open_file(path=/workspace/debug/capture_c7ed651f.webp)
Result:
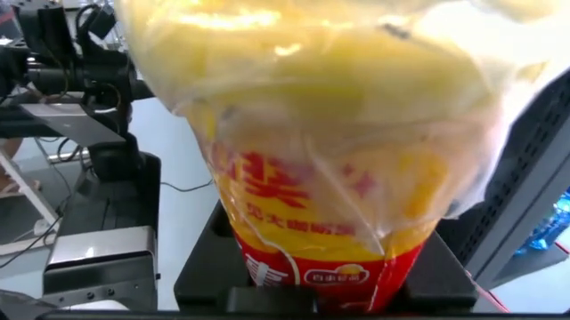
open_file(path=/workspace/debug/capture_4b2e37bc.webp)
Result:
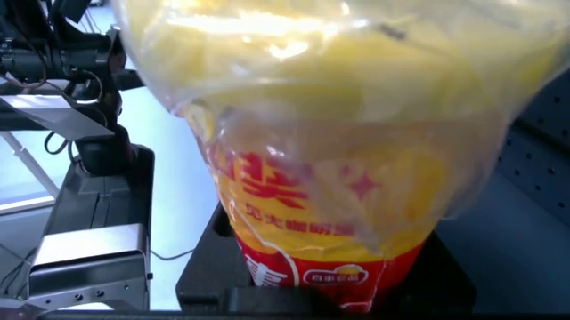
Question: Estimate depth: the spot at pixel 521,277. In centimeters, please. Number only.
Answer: 25.0

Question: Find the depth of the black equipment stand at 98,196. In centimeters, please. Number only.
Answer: 44.1

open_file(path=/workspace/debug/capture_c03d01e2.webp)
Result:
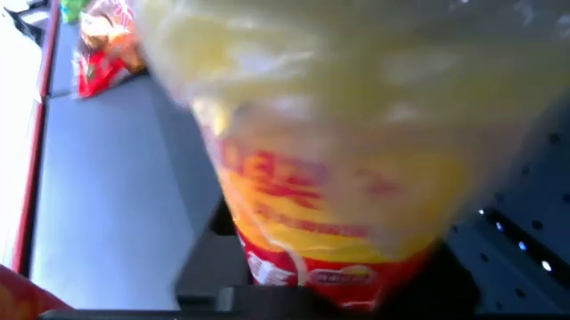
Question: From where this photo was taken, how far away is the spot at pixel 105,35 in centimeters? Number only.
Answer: 35.8

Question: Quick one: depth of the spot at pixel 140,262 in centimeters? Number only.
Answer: 21.3

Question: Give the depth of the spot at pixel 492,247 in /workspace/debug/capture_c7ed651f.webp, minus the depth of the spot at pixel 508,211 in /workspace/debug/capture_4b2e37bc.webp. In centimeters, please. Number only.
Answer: 12.5

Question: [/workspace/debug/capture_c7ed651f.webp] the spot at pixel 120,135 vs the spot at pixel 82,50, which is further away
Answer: spot at pixel 120,135

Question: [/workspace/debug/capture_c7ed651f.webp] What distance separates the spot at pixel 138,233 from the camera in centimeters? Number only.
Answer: 44.7

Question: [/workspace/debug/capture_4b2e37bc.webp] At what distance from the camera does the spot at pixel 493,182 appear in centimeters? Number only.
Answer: 31.5

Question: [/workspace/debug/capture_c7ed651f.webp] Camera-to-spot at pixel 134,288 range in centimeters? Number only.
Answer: 40.0

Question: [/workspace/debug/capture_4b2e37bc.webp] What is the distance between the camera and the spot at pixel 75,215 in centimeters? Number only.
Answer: 41.9

